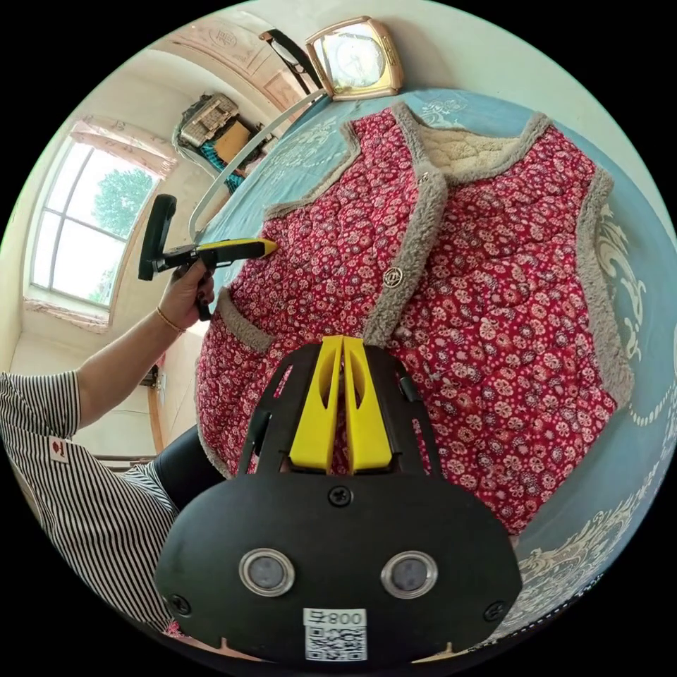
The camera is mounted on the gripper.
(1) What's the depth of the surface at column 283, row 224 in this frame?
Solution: 26 cm
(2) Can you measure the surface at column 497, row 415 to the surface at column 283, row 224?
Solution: 35 cm
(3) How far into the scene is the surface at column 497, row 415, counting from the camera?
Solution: 11 cm
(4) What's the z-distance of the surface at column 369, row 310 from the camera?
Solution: 17 cm
